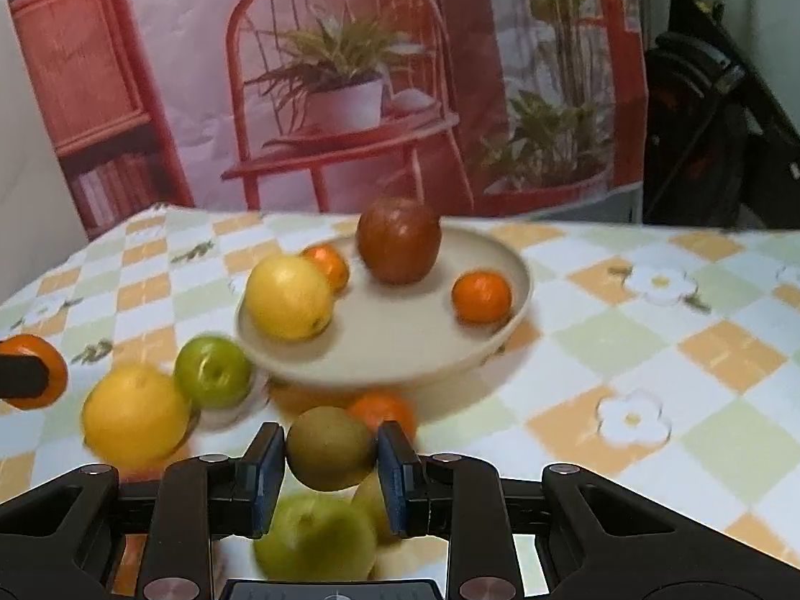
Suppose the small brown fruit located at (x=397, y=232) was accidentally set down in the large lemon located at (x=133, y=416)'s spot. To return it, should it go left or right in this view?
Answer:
Right.
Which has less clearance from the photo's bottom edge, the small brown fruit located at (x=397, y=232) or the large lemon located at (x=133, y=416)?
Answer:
The large lemon.
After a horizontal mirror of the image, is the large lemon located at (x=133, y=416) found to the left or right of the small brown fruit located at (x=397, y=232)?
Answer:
Right.
